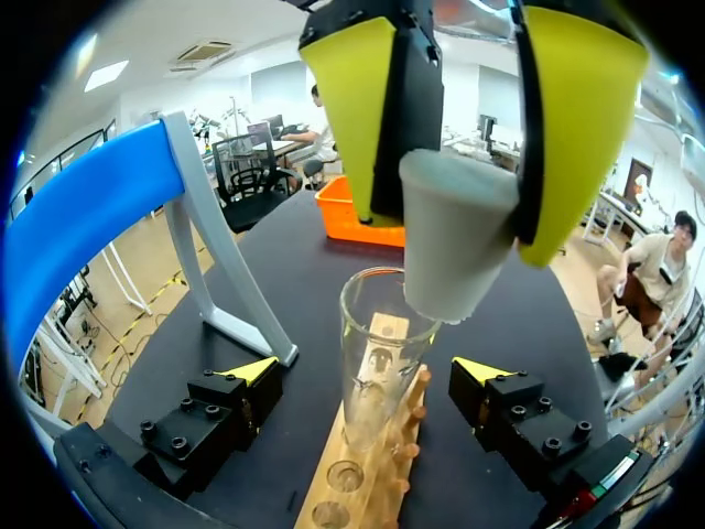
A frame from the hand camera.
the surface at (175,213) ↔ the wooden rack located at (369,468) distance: 0.305 m
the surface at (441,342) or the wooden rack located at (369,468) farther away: the surface at (441,342)
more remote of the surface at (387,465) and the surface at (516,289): the surface at (516,289)
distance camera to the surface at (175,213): 0.183 m
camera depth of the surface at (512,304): 0.320 m
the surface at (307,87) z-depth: 3.939 m
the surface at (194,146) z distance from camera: 0.106 m
